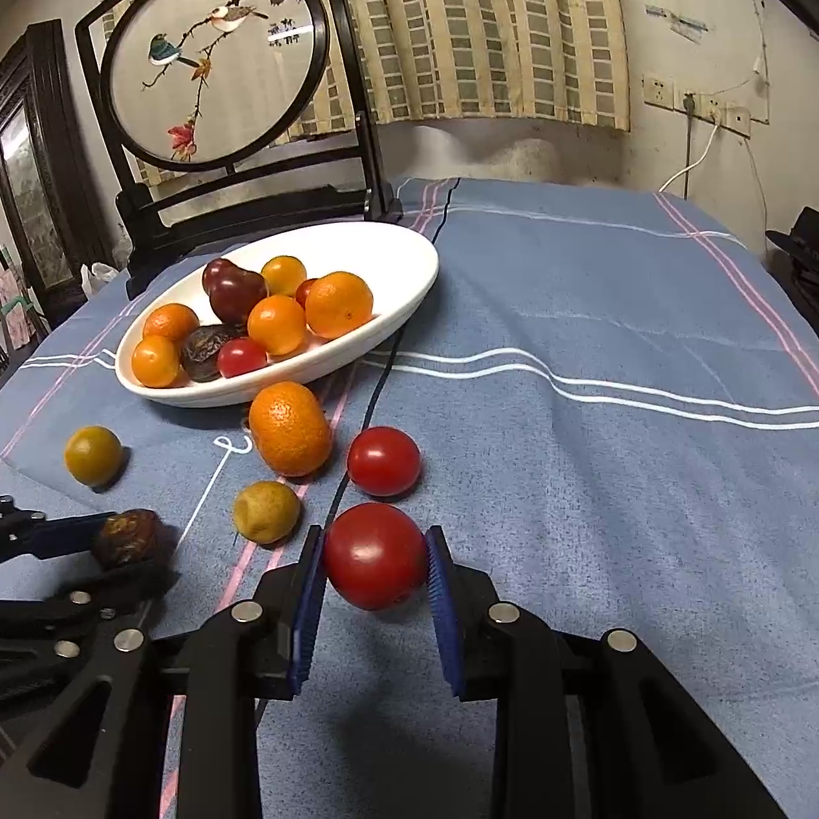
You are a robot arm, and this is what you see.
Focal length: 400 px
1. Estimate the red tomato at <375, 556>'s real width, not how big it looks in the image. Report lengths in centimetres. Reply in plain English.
To grasp the red tomato at <375, 556>, the gripper must open about 2.9 cm.
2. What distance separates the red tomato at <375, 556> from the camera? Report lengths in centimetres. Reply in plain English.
Along the camera's viewing axis, the red tomato at <375, 556> is 10.3 cm out.
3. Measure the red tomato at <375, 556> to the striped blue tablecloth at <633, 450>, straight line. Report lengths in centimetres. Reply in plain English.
The 3D distance between the red tomato at <375, 556> and the striped blue tablecloth at <633, 450> comes to 14.1 cm.
